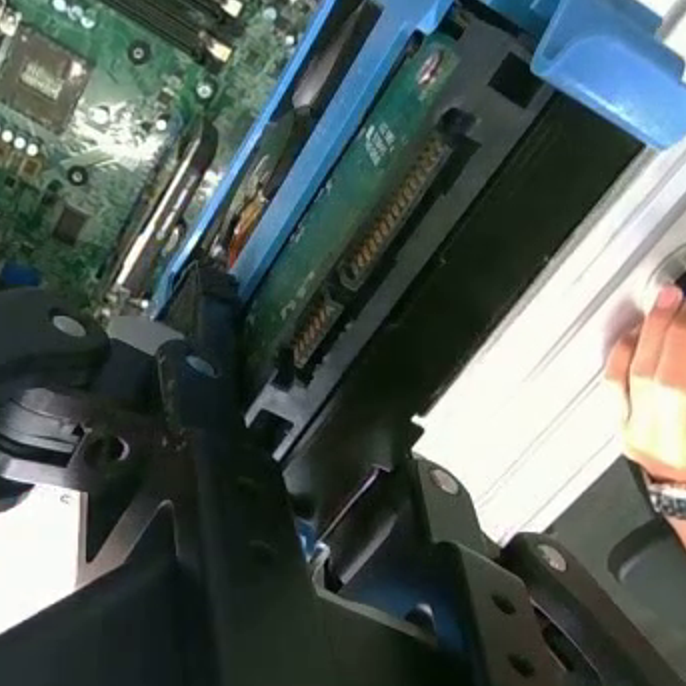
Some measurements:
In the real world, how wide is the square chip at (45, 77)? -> 4.0 cm.
